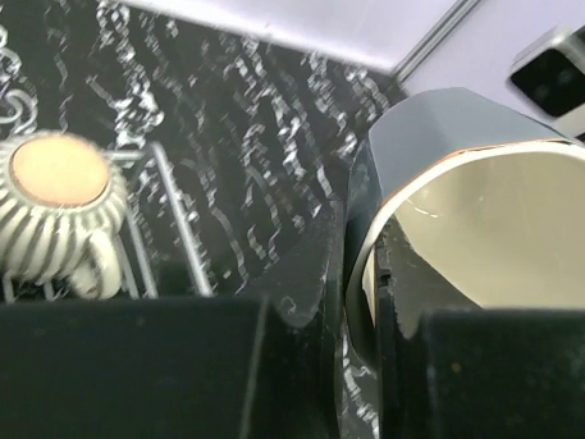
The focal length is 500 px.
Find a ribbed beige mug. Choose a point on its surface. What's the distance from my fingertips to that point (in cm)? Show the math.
Where the fingertips would meet: at (362, 224), depth: about 14.9 cm
Ribbed beige mug: at (44, 193), depth: about 31.9 cm
Forward = object depth - fingertip depth = 31.9 - 14.9 = 17.0 cm
Right of the fingertips: about -20.8 cm
Down from the fingertips: about 0.3 cm
Straight-line distance = sqrt(forward^2 + right^2 + down^2) = sqrt(17.0^2 + (-20.8)^2 + 0.3^2) = 26.9 cm
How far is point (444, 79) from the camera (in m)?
1.059
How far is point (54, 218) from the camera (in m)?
0.319
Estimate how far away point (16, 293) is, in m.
0.351
